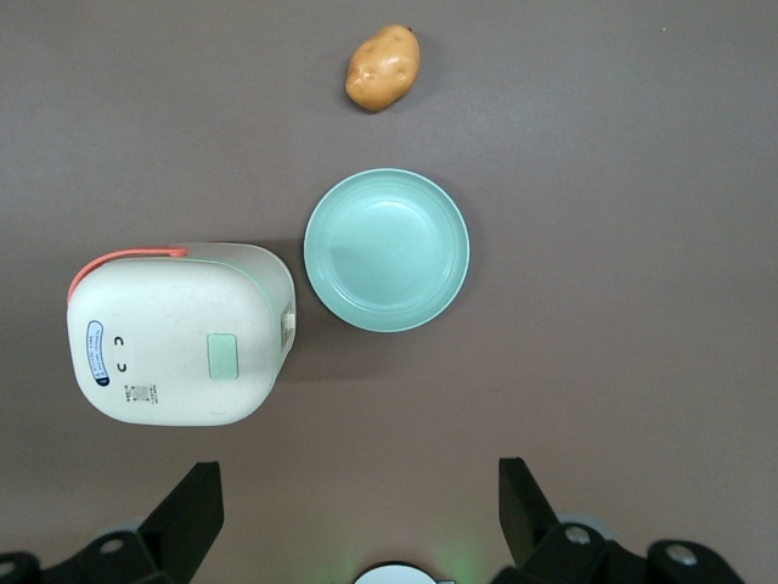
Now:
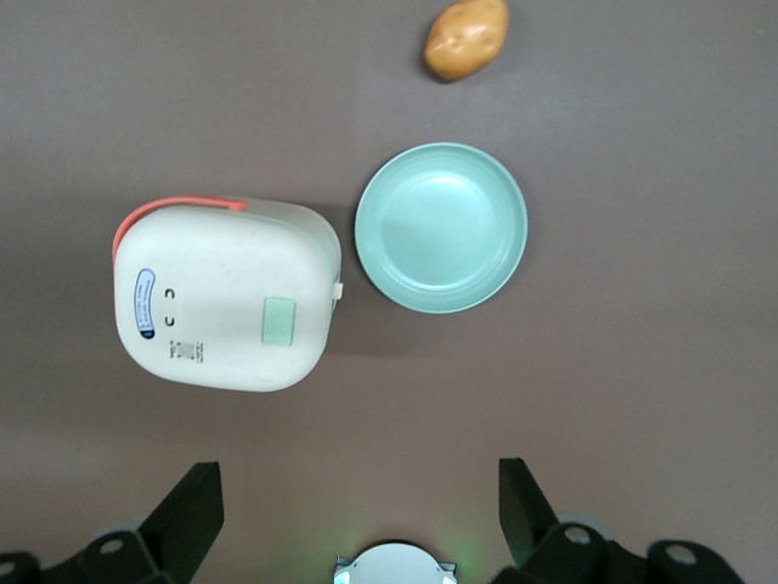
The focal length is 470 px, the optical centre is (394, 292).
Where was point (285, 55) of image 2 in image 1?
[220, 106]
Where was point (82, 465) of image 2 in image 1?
[76, 517]
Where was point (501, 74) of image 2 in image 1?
[424, 98]
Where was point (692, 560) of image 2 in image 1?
on the gripper
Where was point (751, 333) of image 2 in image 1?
[712, 317]
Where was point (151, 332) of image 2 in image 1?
[106, 379]
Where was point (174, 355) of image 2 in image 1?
[130, 399]
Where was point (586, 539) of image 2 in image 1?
on the gripper
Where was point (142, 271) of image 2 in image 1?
[91, 323]
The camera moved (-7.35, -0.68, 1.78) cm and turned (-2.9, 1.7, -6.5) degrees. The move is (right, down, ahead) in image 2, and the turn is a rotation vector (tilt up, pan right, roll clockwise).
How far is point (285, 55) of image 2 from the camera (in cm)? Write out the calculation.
Same point in image 1: (220, 106)
Lens distortion: small
Corrected for the turn = (220, 106) rotated by (2.9, -1.7, 6.5) degrees = (224, 56)
Disparity in x = 224 - 285 = -61 px
Pixels from centre = 224 - 394 = -170 px
Depth = (focal length * move right - pixels from centre * move ahead) / disparity = (470 * (-7.35) - (-170) * 1.78) / (-61) = (-3454.5 - (-302.6)) / (-61) = -3151.9 / (-61) = 51.7 cm
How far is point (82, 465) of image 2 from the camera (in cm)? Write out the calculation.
Same point in image 1: (76, 517)
Lens distortion: small
Corrected for the turn = (76, 517) rotated by (2.9, -1.7, 6.5) degrees = (40, 455)
Disparity in x = 40 - 82 = -42 px
Pixels from centre = 40 - 394 = -354 px
Depth = (focal length * move right - pixels from centre * move ahead) / disparity = (470 * (-7.35) - (-354) * 1.78) / (-42) = (-3454.5 - (-630.12)) / (-42) = -2824.38 / (-42) = 67.2 cm
